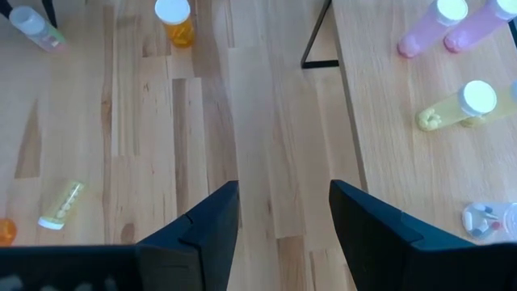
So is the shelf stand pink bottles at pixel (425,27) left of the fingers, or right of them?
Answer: Confirmed: right.
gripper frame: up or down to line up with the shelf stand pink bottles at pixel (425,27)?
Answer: It's up.
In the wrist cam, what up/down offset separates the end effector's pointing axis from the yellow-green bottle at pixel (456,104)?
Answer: A correction of 1.5 centimetres up.
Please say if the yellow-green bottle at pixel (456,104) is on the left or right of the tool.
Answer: For the yellow-green bottle at pixel (456,104), it's right.
